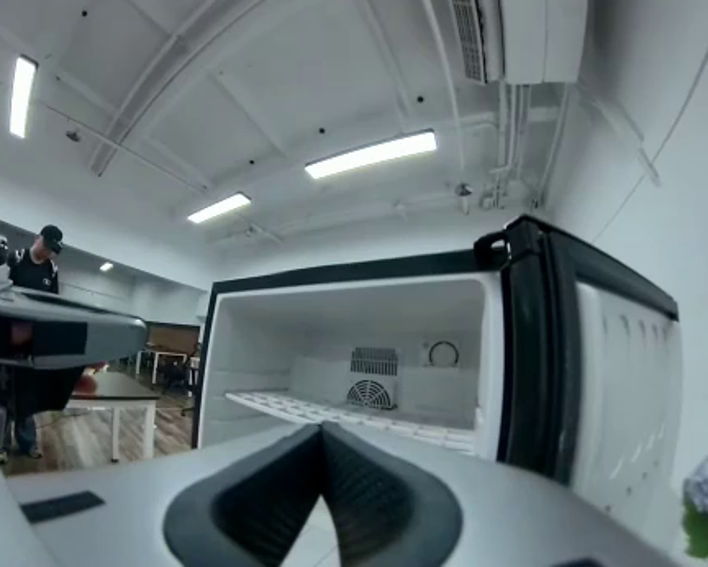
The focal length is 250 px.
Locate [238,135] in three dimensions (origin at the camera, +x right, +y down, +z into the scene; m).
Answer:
(-1.308, -1.767, 2.482)

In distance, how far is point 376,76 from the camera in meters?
1.89

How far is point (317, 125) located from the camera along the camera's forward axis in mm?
2401

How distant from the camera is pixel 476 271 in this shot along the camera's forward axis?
0.21 metres

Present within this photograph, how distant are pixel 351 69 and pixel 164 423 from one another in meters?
4.34

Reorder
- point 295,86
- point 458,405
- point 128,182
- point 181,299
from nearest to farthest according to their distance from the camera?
point 458,405 → point 295,86 → point 128,182 → point 181,299

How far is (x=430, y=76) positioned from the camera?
1.83 m

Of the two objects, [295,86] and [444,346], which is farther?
[295,86]

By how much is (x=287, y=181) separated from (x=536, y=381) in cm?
346.3

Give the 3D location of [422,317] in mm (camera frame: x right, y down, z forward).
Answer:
(85, 41, 304)

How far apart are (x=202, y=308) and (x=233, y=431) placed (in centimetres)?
467.9

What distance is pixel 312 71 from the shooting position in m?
1.84

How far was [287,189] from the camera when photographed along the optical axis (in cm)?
328.0

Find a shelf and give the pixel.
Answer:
[338,412]

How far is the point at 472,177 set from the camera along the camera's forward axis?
266.9cm

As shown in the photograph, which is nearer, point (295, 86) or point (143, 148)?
point (295, 86)

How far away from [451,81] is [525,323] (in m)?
2.09

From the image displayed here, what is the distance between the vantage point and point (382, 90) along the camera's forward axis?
201.9 cm
